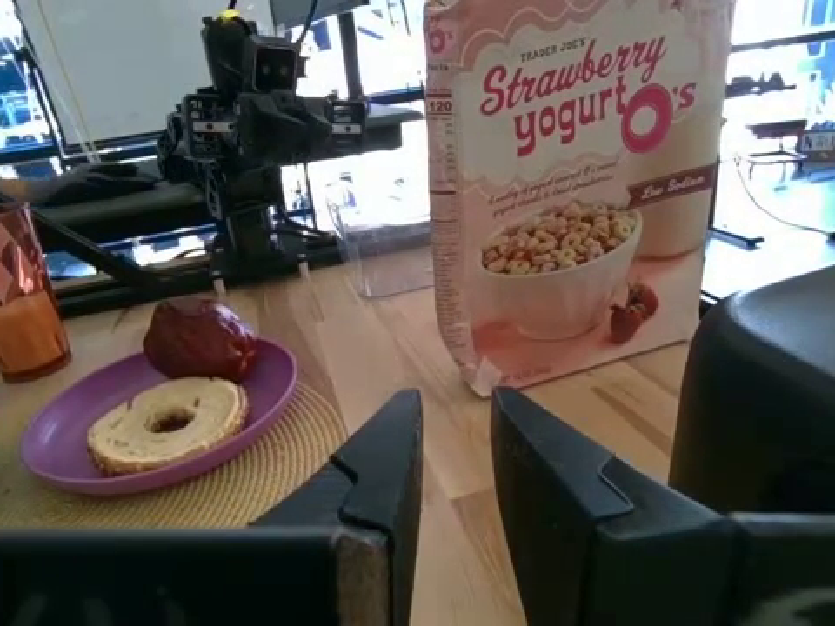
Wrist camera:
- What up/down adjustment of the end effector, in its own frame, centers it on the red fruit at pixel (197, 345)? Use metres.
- 0.119 m down
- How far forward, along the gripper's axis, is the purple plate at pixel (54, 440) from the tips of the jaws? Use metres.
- 0.248 m
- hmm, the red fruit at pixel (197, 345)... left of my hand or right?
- left
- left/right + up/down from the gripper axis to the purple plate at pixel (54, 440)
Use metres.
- 0.261 m to the left; 0.168 m down
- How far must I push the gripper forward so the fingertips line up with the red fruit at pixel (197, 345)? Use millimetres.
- 306 mm
